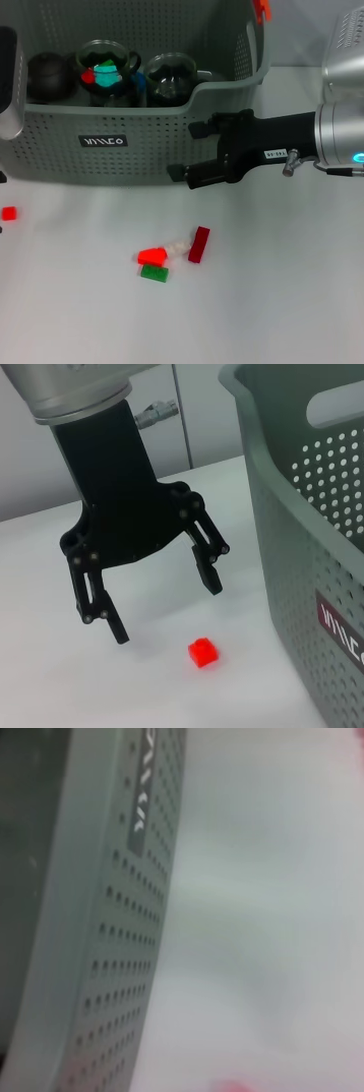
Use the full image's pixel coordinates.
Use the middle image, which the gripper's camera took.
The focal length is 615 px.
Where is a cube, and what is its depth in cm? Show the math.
Location: (204, 652)
Edge pixels: (197, 640), (209, 665)
Span in the image = √((209 − 197)² + (665 − 640)²) = 28 px
True span ≈ 1.9 cm
Distance = focal length × true span ÷ span in the image = 615 × 1.9 ÷ 28 = 41.7 cm
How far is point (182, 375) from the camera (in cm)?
68.1
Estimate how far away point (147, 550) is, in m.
0.371
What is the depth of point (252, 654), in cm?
42.8
